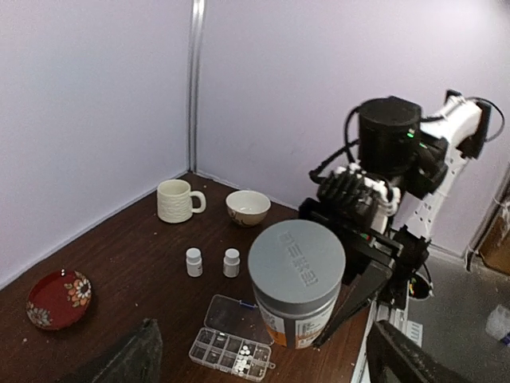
1. If a text caption were centered exactly between the mug and the grey cap at (296, 257), on which side of the caption would the grey cap at (296, 257) be: left or right? Answer in JSON.
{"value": "right"}
2. If someone subtracted the length of the bowl at (250, 213) from the length of the grey cap at (296, 257) and got a negative number, did they make an error? Answer in JSON.
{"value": "no"}
3. If a person described the grey cap at (296, 257) as being to the left of the mug here, did they get it right? Answer in JSON.
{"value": "no"}
